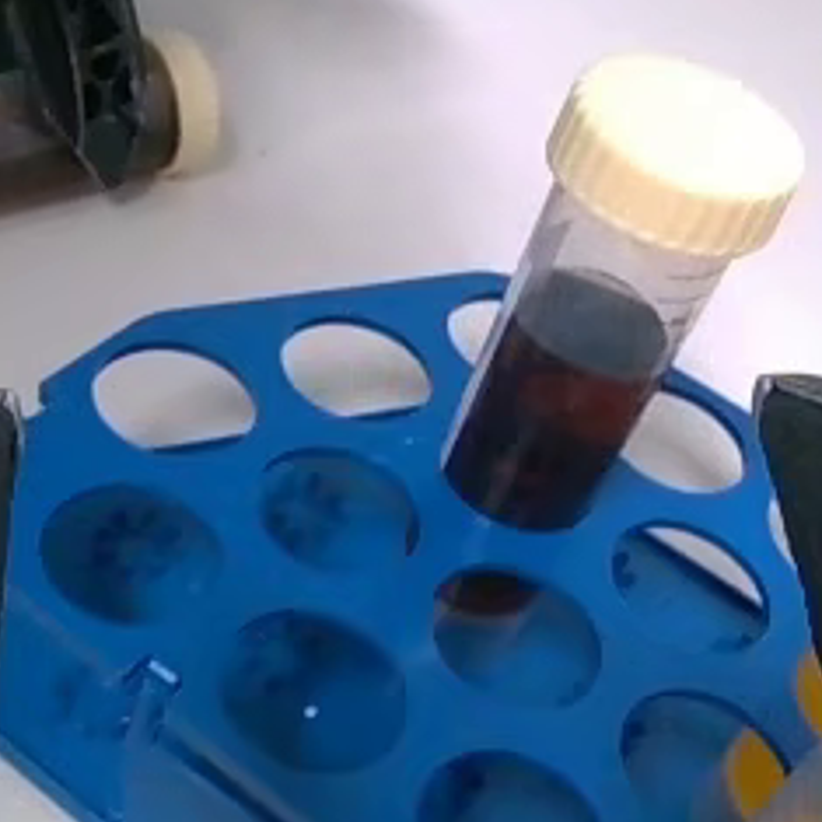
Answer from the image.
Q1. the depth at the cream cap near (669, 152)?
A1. 18.2 centimetres, roughly.

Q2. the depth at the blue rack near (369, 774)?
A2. 19.5 centimetres, roughly.

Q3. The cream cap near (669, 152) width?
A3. Somewhere near 3.2 centimetres.

